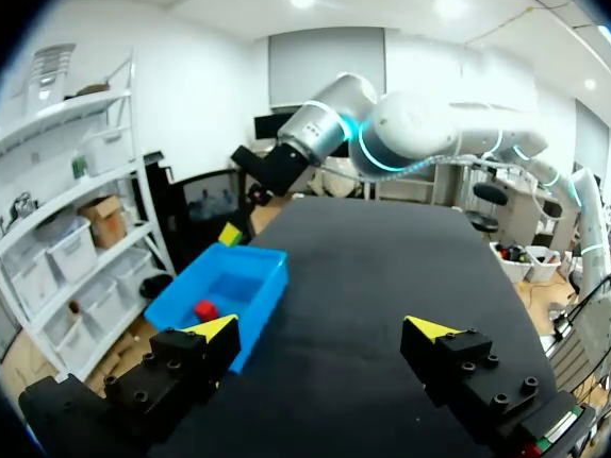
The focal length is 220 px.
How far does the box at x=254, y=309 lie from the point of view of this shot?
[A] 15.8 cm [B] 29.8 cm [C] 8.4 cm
B
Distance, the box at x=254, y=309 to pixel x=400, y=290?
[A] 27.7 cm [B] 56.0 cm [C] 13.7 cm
A
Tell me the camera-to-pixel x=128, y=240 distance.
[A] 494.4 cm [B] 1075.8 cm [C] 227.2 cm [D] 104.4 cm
D
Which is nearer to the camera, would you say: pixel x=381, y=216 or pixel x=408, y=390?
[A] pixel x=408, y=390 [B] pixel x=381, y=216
A
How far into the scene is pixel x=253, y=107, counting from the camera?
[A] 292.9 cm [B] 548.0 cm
A
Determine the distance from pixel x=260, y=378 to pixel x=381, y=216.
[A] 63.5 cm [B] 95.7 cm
A
